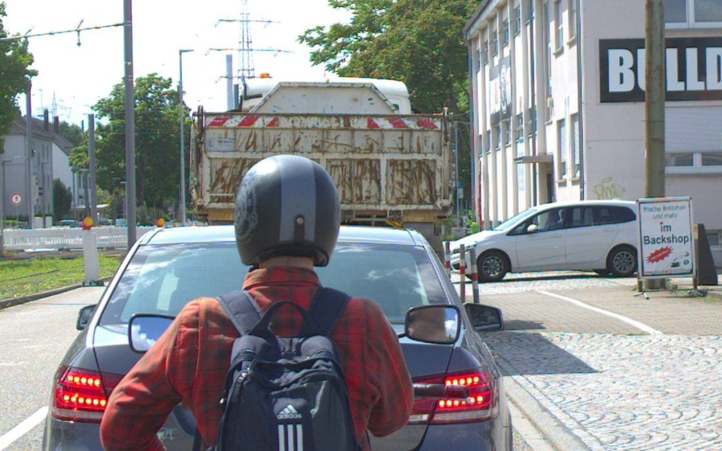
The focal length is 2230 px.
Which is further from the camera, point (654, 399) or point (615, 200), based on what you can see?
point (615, 200)

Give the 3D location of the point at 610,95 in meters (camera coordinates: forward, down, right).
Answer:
(49.57, -2.85, 5.54)

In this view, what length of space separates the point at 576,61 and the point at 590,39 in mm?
3875

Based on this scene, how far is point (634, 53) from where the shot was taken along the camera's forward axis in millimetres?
49551

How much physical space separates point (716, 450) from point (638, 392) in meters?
4.24

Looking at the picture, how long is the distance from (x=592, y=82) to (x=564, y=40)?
7275 millimetres

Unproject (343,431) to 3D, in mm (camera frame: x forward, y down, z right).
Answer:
(4585, 421, -37)

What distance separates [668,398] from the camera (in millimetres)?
17345

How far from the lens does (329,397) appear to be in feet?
15.2

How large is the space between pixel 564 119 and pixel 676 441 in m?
45.4

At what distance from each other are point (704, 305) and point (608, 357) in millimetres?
9290

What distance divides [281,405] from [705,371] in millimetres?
15469

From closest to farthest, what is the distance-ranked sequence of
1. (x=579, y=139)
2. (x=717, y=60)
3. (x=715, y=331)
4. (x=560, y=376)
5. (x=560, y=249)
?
(x=560, y=376), (x=715, y=331), (x=560, y=249), (x=717, y=60), (x=579, y=139)

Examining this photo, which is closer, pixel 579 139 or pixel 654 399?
pixel 654 399

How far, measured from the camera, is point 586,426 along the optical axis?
51.0ft

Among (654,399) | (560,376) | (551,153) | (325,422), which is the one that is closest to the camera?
(325,422)

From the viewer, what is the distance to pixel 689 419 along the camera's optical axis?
15.6 m

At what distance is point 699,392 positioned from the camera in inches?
699

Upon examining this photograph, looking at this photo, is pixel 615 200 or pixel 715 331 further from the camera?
pixel 615 200

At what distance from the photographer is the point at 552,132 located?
6384 centimetres

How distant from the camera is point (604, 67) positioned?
49.6 metres

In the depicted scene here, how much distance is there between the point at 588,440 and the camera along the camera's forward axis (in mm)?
14763

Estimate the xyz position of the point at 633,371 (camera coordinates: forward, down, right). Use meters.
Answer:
(20.30, 1.32, 2.48)
